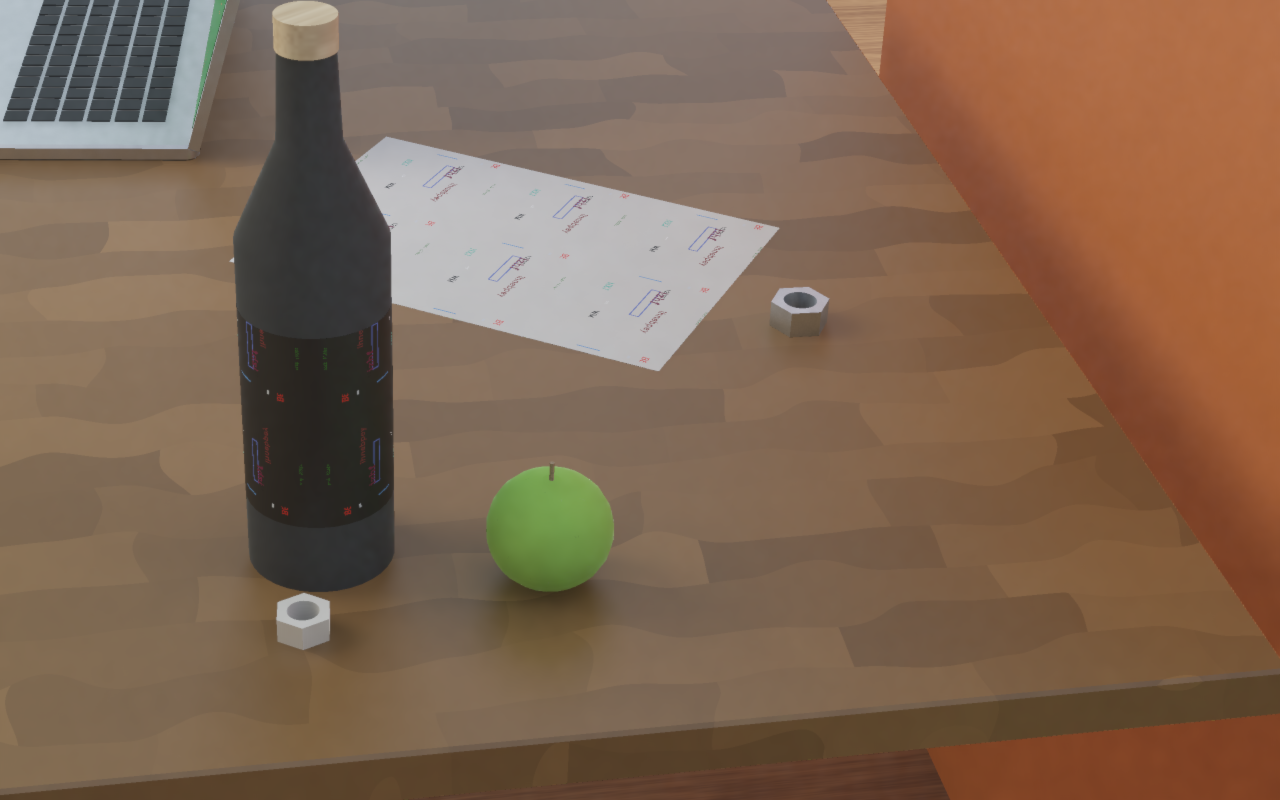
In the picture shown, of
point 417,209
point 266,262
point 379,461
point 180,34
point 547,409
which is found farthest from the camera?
point 180,34

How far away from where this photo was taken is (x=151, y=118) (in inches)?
65.04

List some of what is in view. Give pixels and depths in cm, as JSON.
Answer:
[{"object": "nut", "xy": [303, 621], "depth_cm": 116.7}]

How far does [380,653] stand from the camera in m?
1.170

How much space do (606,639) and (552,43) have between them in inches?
29.74

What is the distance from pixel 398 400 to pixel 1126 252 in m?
0.539

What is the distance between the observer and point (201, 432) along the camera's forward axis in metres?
1.335

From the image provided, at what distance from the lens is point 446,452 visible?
1328 mm

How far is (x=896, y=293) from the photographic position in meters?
1.511

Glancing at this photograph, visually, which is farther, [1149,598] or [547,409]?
[547,409]

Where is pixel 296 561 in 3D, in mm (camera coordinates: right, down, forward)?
(-175, 82, 1202)

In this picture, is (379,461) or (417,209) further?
(417,209)

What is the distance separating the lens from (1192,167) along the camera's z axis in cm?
150.0

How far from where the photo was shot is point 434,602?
3.964ft

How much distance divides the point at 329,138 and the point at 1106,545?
47.8 centimetres

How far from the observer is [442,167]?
1636mm

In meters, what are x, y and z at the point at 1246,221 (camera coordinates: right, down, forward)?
(0.367, -0.108, 1.430)

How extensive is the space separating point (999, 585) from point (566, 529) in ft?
0.773
